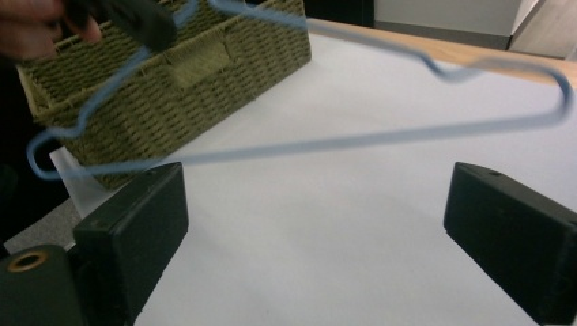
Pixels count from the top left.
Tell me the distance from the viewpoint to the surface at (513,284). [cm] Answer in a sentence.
From the lens, the surface at (513,284) is about 7.1 centimetres away.
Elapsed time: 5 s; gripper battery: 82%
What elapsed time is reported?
5 s
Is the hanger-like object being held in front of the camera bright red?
No, it is blue.
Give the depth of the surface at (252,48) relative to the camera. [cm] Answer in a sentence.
From the viewpoint of this photo, the surface at (252,48) is 43.1 centimetres away.
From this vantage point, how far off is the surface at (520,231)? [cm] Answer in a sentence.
The camera is separated from the surface at (520,231) by 6.8 centimetres.
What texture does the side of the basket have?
A woven texture.
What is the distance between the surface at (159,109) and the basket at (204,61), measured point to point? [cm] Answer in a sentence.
The real-world distance between the surface at (159,109) and the basket at (204,61) is approximately 8.6 centimetres.
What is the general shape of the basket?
The basket is roughly rectangular and box-like.
